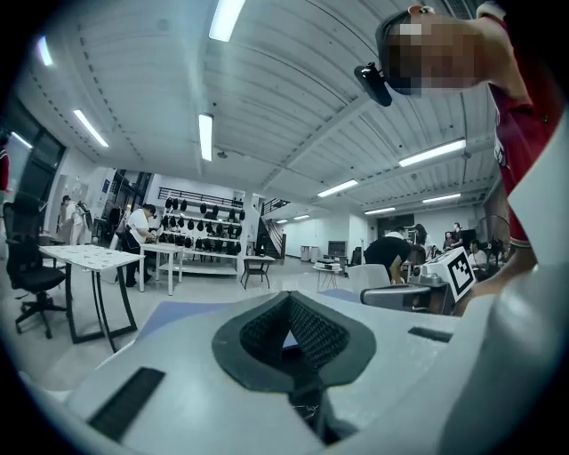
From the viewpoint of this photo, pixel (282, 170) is 310 centimeters away.
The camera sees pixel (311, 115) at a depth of 171 centimeters.
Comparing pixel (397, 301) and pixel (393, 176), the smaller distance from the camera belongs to pixel (397, 301).
